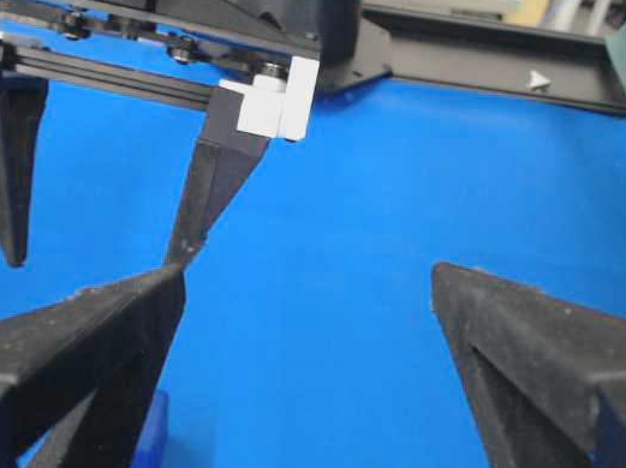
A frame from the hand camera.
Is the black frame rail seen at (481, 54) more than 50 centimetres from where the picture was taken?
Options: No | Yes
Yes
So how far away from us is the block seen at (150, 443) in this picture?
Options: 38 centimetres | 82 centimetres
38 centimetres
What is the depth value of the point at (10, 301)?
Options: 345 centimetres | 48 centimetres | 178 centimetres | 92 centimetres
48 centimetres
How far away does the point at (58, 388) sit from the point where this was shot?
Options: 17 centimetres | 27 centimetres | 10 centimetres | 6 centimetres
10 centimetres
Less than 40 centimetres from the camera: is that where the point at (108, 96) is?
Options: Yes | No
No
